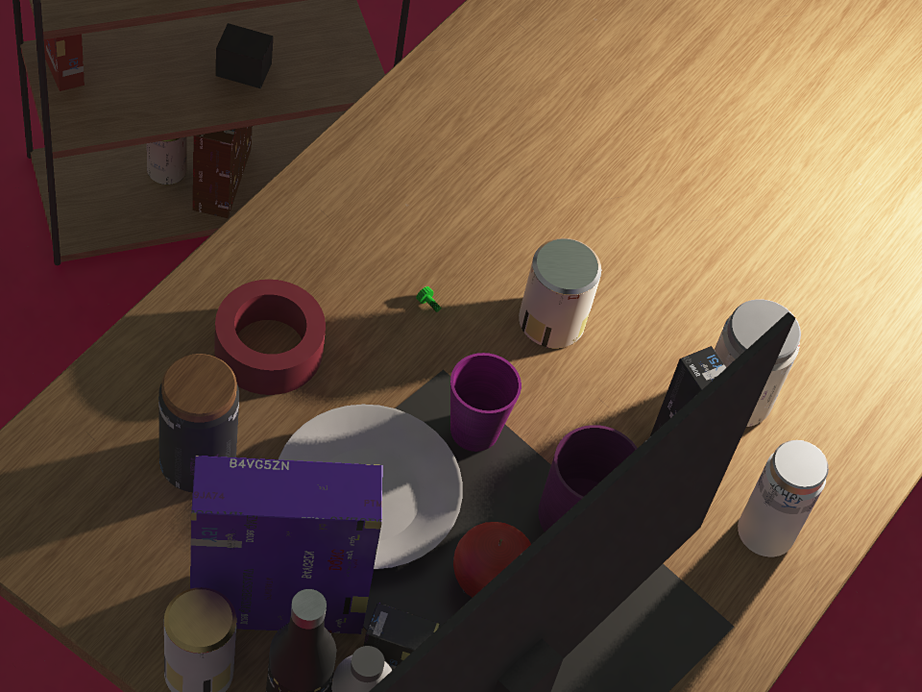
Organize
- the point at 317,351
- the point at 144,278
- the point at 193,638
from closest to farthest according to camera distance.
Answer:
the point at 193,638 < the point at 317,351 < the point at 144,278

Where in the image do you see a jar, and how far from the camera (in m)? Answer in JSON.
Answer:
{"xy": [783, 498], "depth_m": 1.984}

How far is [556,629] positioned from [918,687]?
1474 millimetres

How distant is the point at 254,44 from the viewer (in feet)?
10.24

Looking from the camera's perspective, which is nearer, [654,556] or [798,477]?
[654,556]

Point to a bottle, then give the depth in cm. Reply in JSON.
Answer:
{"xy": [303, 649], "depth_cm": 177.3}

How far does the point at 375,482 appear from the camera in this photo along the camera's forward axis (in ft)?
5.94

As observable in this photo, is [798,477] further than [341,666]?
Yes

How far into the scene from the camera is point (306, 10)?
326.4 cm

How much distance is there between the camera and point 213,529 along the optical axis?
1796 millimetres

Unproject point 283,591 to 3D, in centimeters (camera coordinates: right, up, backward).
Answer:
(-16.7, -23.2, -190.0)

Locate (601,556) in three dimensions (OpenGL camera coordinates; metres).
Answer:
(0.117, -0.175, -1.666)

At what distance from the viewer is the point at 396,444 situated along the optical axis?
82.47 inches

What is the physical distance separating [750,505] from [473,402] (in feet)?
1.02

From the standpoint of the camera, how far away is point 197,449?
6.458ft

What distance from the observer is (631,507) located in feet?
5.34

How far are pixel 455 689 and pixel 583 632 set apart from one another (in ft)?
0.90

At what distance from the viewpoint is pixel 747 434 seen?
7.106 ft

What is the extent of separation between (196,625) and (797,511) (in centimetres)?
60.7
